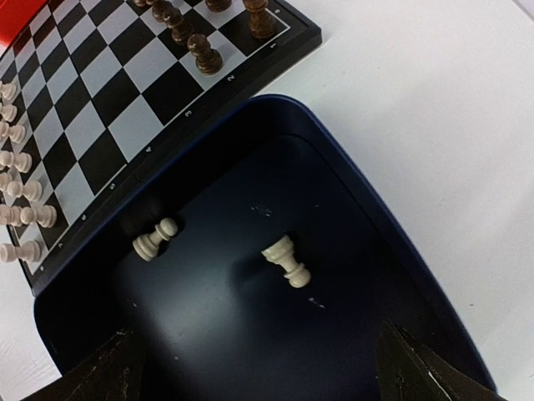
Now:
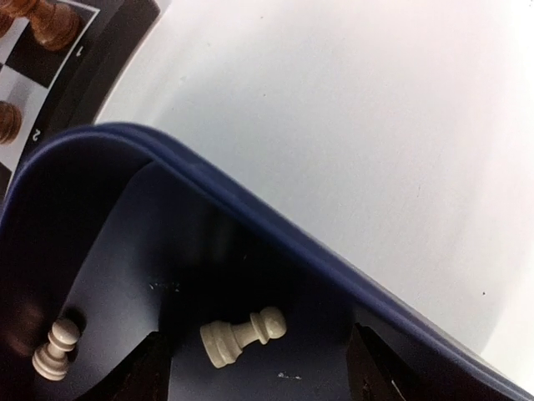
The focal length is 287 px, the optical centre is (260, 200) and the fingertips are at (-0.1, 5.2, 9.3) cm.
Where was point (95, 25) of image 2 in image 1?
[286, 35]
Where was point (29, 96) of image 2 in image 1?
[232, 55]
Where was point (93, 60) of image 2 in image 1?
[279, 54]
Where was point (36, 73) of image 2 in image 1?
[240, 45]
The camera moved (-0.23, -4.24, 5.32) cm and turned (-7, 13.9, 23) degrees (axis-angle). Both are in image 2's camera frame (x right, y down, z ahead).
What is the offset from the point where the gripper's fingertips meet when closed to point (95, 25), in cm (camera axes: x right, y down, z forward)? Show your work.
Match in image 1: (286, 35)
Lens distortion: too large to triangulate
Depth: about 7.4 cm
Right of the camera: about -5.7 cm
Down from the camera: about -6.0 cm
Offset = (right, down, depth) - fingertips = (-5.7, -6.0, 7.4) - (-0.1, 5.2, 9.3) = (-5.6, -11.2, -1.9) cm
If I closed now, would that point be between the fingertips? no
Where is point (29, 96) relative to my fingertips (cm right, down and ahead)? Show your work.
Match in image 1: (232, 55)
Lens distortion: too large to triangulate
Depth: about 7.4 cm
Right of the camera: about -8.2 cm
Down from the camera: about -3.7 cm
Offset = (right, down, depth) - fingertips = (-8.2, -3.7, 7.4) - (-0.1, 5.2, 9.3) = (-8.1, -8.9, -1.9) cm
If I closed now, would that point be between the fingertips? no
